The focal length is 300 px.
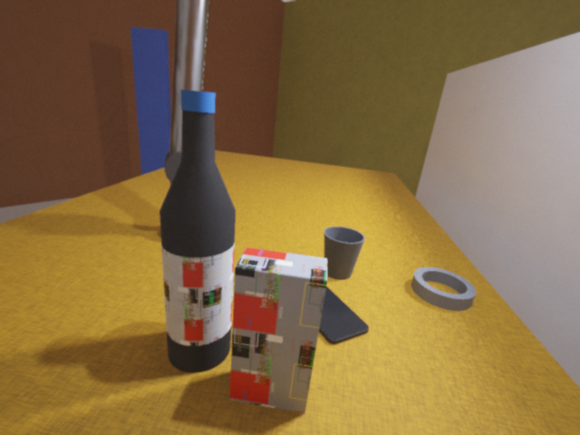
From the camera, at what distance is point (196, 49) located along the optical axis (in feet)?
1.752

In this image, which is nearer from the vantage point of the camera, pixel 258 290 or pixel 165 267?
pixel 258 290

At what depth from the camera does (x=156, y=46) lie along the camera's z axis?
7.146 ft

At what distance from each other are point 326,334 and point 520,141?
2.567ft

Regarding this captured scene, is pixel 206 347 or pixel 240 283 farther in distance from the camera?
pixel 206 347

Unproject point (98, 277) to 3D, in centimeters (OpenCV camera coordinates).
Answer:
(-31.6, 9.9, 49.6)

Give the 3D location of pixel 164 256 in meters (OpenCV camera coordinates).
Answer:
(-0.127, 0.039, 0.305)

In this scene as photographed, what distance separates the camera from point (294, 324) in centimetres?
27.5

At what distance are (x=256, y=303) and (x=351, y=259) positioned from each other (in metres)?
0.307

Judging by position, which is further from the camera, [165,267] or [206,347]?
[206,347]

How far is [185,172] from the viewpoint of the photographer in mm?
283

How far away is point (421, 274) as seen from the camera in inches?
22.34

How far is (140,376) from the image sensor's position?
13.17 inches

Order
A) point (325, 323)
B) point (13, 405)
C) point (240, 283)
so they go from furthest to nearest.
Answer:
point (325, 323) > point (13, 405) > point (240, 283)

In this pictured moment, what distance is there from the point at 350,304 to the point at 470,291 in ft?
0.723

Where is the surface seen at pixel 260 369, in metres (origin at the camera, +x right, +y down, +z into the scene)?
(-0.029, 0.151, 0.299)

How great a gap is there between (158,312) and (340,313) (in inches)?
10.57

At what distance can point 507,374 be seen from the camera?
15.35 inches

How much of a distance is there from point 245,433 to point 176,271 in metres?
0.169

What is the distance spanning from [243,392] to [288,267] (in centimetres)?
15.1

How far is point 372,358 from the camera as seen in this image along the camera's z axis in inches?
15.47

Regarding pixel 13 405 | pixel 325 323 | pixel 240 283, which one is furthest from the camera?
pixel 325 323

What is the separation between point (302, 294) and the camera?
26.3 cm
